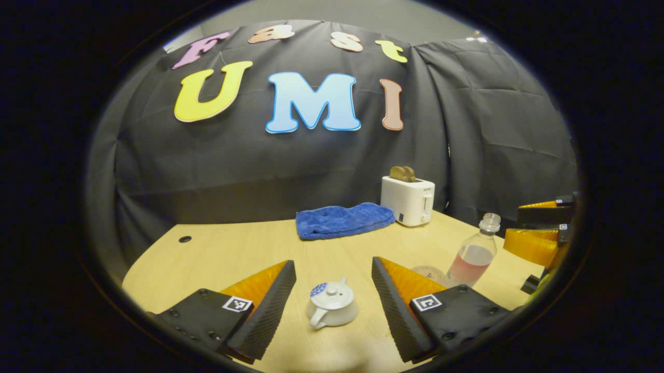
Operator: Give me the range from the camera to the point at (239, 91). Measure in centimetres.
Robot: 46.8 centimetres
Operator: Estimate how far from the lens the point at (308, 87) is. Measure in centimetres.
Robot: 53.8 centimetres
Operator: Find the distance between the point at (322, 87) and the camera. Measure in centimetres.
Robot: 55.3 centimetres
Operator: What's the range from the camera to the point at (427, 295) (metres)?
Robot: 0.071 metres
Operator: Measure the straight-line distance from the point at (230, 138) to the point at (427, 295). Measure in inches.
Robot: 27.3 inches
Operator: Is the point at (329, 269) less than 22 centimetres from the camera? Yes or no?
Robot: No
